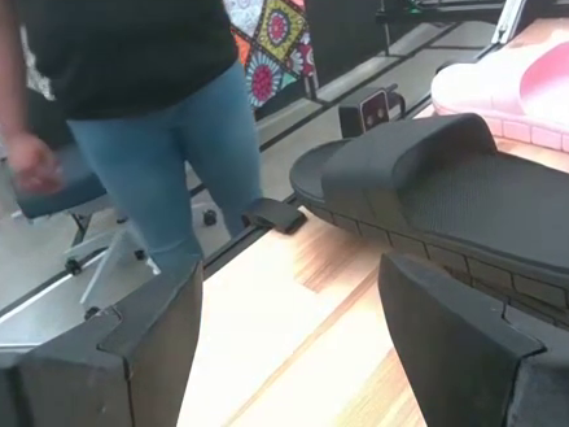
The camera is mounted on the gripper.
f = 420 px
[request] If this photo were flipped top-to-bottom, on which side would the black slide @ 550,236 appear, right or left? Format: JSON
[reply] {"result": "right"}
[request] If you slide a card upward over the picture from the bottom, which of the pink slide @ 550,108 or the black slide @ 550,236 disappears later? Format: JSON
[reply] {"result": "the pink slide"}
